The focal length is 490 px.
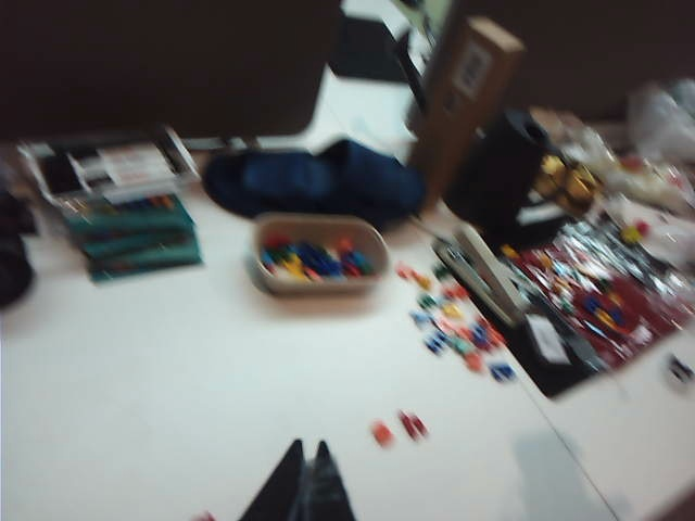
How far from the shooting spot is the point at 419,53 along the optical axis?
1.268m

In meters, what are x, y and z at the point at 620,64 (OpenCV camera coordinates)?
(0.564, -0.423, 1.060)

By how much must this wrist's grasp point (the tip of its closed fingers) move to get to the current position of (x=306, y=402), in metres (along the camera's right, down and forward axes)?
(-0.048, 0.121, 0.465)

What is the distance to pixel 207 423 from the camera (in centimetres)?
51.3

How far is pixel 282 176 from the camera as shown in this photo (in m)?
0.708

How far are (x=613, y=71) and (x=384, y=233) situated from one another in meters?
0.686

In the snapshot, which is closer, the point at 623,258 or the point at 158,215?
the point at 158,215

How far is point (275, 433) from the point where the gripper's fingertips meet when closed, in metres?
0.461

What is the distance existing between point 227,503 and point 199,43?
0.544 meters

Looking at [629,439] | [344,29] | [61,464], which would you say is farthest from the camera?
[344,29]

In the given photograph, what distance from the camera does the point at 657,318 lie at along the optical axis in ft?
2.748

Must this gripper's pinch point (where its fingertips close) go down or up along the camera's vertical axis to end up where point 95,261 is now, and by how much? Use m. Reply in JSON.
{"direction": "up", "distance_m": 0.039}

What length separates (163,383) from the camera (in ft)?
1.730

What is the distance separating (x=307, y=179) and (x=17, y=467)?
469 mm

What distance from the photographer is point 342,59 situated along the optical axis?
44.16 inches

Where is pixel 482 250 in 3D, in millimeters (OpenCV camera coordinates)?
(189, -18, 741)

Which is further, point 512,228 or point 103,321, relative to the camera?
point 512,228

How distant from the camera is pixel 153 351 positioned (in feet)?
1.795

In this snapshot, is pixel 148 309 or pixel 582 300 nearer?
pixel 148 309

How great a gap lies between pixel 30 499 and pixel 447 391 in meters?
0.447

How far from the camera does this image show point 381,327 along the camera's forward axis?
66.3 centimetres

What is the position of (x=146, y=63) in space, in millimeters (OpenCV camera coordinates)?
(-268, -253, 631)

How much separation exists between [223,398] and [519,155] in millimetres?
570

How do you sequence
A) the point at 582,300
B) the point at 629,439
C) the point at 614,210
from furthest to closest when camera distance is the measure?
the point at 614,210 → the point at 582,300 → the point at 629,439

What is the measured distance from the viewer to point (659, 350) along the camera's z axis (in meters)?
0.795

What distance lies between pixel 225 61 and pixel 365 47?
0.612 m

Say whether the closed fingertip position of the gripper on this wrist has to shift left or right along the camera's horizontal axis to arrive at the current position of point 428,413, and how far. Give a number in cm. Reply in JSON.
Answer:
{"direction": "right", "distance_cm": 9.6}
